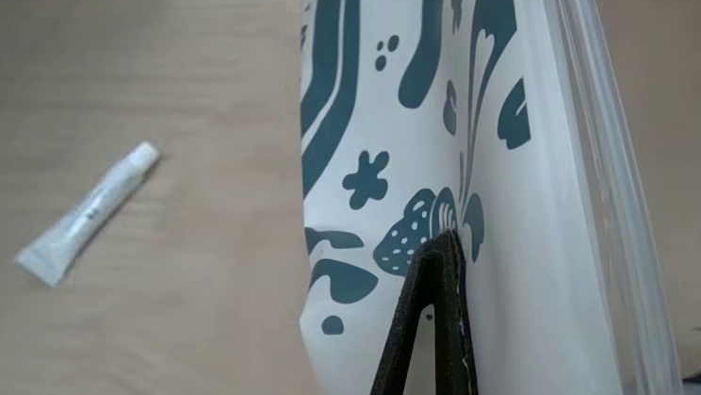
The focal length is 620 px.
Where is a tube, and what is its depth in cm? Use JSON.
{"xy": [87, 214], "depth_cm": 26.2}
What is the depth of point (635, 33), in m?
1.250
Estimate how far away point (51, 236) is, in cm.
26.0
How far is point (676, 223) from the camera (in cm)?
103.3
